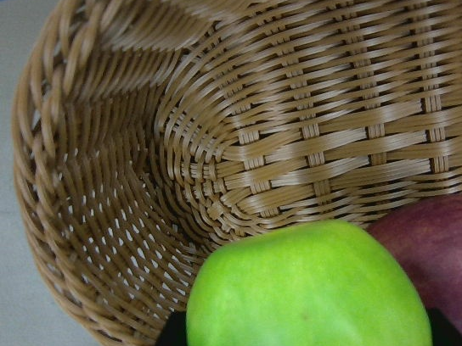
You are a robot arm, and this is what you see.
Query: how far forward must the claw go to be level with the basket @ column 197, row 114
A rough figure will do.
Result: 50 mm
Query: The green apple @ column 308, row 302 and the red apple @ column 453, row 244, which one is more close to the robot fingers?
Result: The green apple
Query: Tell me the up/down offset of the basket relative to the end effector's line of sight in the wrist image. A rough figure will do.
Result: Up 85 mm
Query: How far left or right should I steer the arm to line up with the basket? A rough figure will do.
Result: Left 51 mm
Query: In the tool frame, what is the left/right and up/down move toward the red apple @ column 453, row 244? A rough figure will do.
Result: Right 65 mm, up 28 mm
